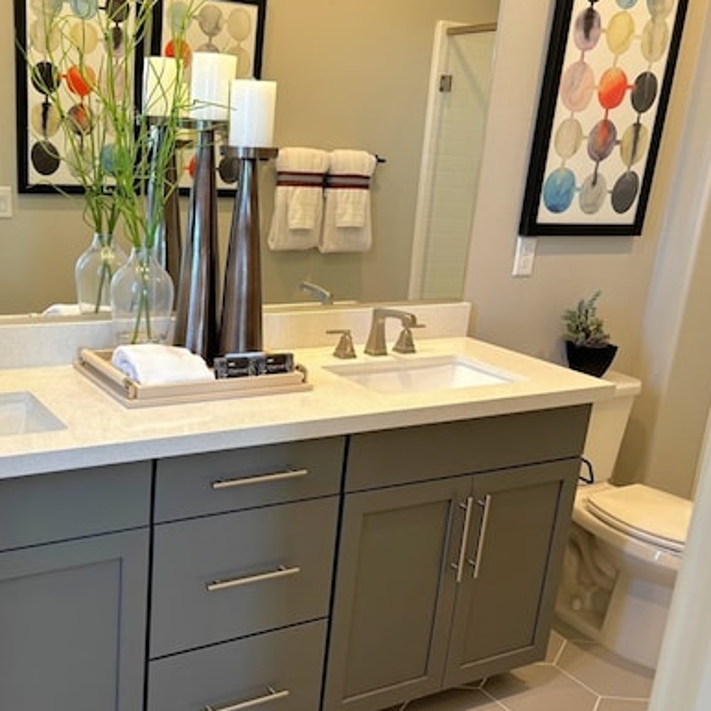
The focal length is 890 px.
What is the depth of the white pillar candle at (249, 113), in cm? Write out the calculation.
Endpoints: (251, 79), (251, 148)
Actual size ≈ 14.9 cm
Size in the image = 148 - 79 = 69 px
Depth = focal length · actual size / size in the image = 890 · 14.9 / 69 = 192.2 cm
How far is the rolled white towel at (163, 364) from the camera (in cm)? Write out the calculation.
Endpoints: (112, 364), (207, 365)
Actual size ≈ 20.2 cm
Size in the image = √((207 - 112)² + (365 - 364)²) = 95 px
Depth = focal length · actual size / size in the image = 890 · 20.2 / 95 = 189.2 cm
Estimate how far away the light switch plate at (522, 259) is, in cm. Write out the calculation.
Endpoints: (526, 237), (522, 277)
Actual size ≈ 12.2 cm
Size in the image = √((526 - 522)² + (277 - 237)²) = 40 px
Depth = focal length · actual size / size in the image = 890 · 12.2 / 40 = 271.4 cm
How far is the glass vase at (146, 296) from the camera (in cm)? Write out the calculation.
Endpoints: (143, 248), (143, 343)
Actual size ≈ 22.3 cm
Size in the image = 343 - 248 = 95 px
Depth = focal length · actual size / size in the image = 890 · 22.3 / 95 = 208.9 cm
